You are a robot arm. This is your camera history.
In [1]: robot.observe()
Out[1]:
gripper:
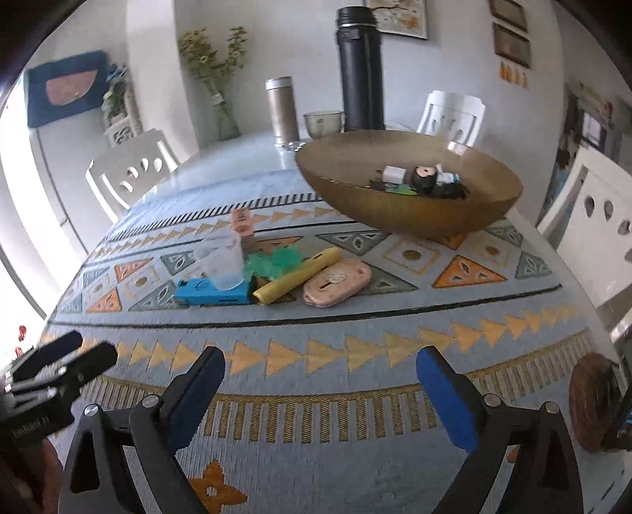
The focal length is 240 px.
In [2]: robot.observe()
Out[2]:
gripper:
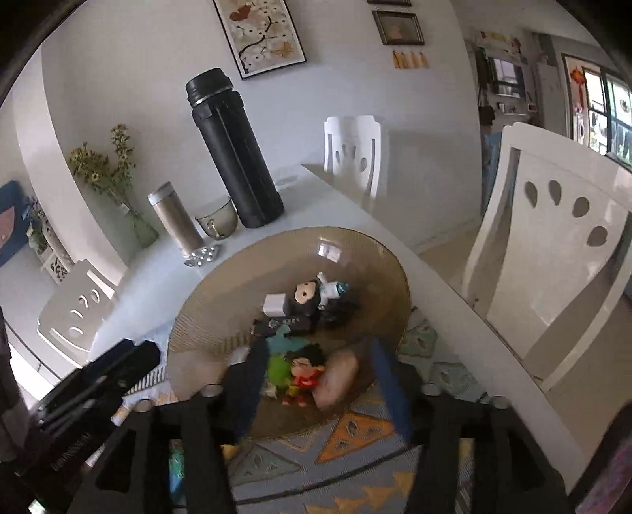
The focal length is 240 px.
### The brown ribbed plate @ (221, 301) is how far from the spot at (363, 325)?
0.188 metres

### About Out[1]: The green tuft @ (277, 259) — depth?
0.185 metres

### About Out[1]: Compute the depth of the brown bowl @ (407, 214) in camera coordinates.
0.169 metres

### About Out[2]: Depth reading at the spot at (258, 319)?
0.307 metres

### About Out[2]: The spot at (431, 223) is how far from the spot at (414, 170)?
0.374 metres

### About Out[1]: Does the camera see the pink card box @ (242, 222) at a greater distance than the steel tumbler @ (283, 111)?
No

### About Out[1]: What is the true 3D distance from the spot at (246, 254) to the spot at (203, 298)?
0.053 metres

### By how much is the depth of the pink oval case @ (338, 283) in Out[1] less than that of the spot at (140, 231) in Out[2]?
0.587 metres

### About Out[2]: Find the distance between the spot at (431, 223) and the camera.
1.307 metres

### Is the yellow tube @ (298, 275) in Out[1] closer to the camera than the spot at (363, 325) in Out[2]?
Yes

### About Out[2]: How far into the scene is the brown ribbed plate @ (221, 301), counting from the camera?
0.310 metres

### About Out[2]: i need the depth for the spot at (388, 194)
1.113 metres

